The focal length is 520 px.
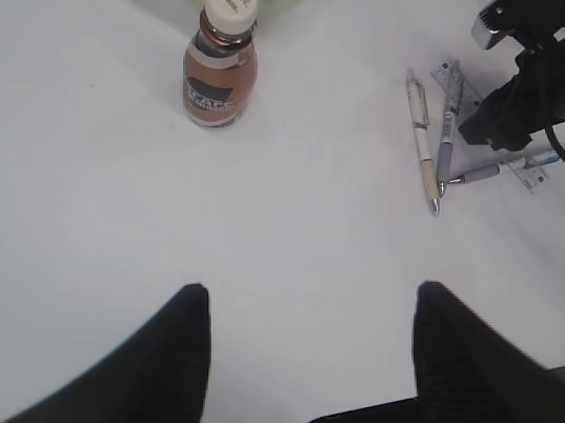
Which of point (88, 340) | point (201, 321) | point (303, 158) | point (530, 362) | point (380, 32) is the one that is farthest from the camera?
point (380, 32)

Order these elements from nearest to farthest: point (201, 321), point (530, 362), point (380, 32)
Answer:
point (530, 362)
point (201, 321)
point (380, 32)

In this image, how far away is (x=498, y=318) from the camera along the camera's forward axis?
0.488 metres

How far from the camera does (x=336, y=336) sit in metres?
0.456

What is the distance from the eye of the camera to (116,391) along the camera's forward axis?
7.8 cm

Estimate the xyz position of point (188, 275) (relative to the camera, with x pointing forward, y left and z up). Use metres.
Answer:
(0.441, 0.078, -0.053)

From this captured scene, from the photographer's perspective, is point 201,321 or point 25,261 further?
point 25,261

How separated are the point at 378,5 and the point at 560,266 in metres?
0.321

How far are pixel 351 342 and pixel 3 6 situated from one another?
41.8 centimetres

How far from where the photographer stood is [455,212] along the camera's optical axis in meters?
0.499

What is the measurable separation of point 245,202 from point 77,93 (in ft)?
0.563

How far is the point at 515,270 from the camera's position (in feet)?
1.638

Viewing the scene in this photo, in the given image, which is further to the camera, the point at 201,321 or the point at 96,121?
the point at 96,121

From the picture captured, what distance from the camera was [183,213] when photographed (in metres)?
0.449

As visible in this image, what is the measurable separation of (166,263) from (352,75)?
252mm

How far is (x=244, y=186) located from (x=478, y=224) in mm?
231

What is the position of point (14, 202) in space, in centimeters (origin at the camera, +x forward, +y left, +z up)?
(42.6, 21.4, 0.8)

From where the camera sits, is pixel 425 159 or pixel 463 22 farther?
pixel 463 22

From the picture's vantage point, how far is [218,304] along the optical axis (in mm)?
442

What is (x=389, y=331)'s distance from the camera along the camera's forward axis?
46.6 centimetres

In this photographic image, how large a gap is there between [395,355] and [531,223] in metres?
0.195

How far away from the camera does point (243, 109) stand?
0.476m

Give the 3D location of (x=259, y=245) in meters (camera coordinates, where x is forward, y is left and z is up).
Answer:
(0.457, 0.020, -0.030)
